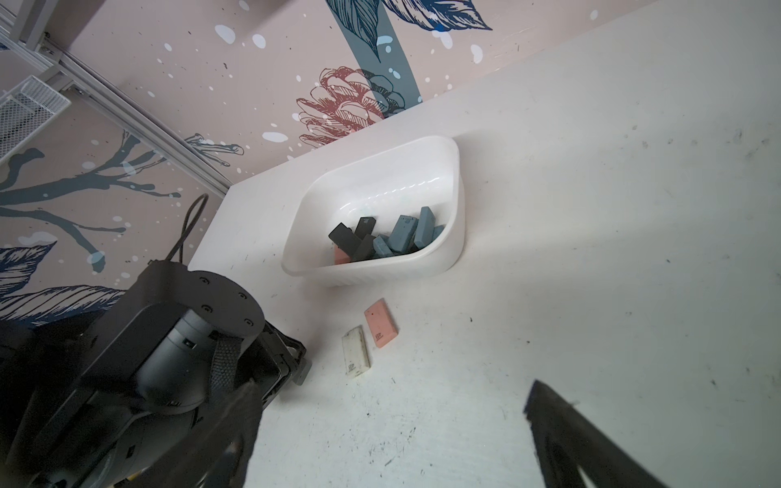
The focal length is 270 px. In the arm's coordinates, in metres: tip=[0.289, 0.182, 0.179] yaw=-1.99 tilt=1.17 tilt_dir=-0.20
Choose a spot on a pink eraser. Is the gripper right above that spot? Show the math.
Pink eraser: pixel (380, 323)
Where the gripper would land: (494, 436)
Gap right in the image ≈ -0.099 m
Gap up in the image ≈ 0.100 m
Image right, in the arm's axes = (cos(yaw), sin(yaw)) = (cos(-1.99), sin(-1.99)) = (-0.407, -0.913)
Image up, in the arm's axes = (-sin(yaw), cos(yaw)) = (0.913, -0.407)
Move = gap right · image right + gap up · image up = -0.099 · (-0.407, -0.913) + 0.100 · (0.913, -0.407) = (0.132, 0.050) m
Goal = tip + move = (0.289, 0.182) + (0.132, 0.050) = (0.421, 0.232) m
Distance to move = √(0.132² + 0.050²) = 0.141 m
Lined up (within 0.02 m)? 0.141 ≥ 0.02, so no
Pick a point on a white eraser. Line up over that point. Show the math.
White eraser: pixel (355, 350)
Where the gripper would land: (494, 436)
Gap right in the image ≈ -0.132 m
Gap up in the image ≈ 0.078 m
Image right, in the arm's axes = (cos(yaw), sin(yaw)) = (cos(-1.99), sin(-1.99)) = (-0.407, -0.913)
Image up, in the arm's axes = (-sin(yaw), cos(yaw)) = (0.913, -0.407)
Move = gap right · image right + gap up · image up = -0.132 · (-0.407, -0.913) + 0.078 · (0.913, -0.407) = (0.125, 0.089) m
Goal = tip + move = (0.289, 0.182) + (0.125, 0.089) = (0.414, 0.271) m
Distance to move = √(0.125² + 0.089²) = 0.153 m
Lined up already (within 0.02 m)? 0.153 ≥ 0.02, so no
